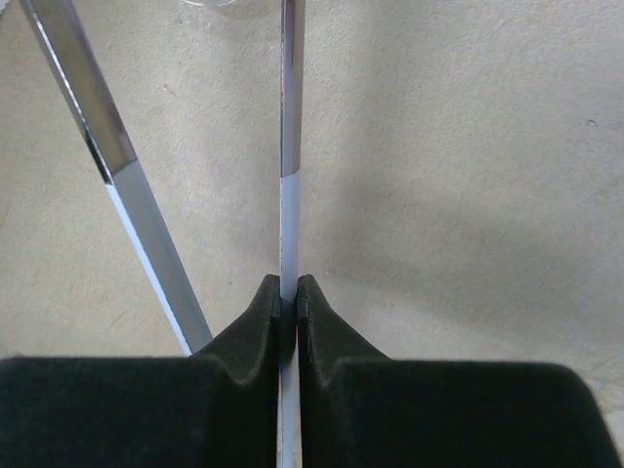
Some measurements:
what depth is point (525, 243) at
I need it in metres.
0.159 m
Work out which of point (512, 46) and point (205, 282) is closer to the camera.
Point (512, 46)
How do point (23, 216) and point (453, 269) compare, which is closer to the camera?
Point (453, 269)
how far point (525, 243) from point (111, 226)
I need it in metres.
0.172 m
